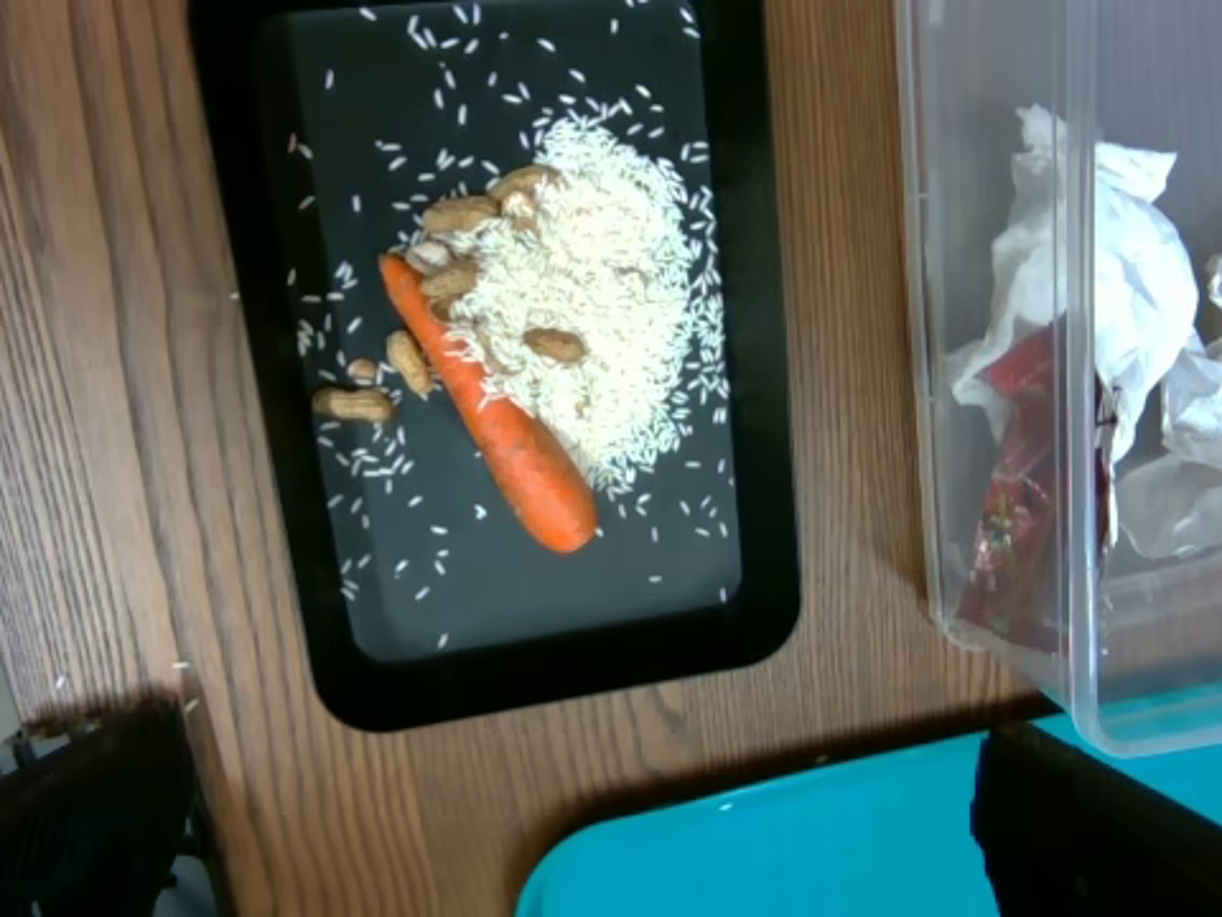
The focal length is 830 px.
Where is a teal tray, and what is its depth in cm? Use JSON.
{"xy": [841, 839], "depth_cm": 39.3}
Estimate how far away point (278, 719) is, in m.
0.334
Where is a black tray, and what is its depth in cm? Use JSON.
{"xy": [535, 627], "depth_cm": 34.6}
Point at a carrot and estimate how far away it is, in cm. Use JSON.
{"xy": [546, 492], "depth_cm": 31.3}
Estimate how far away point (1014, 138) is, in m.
0.308
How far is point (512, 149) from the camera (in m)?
0.306
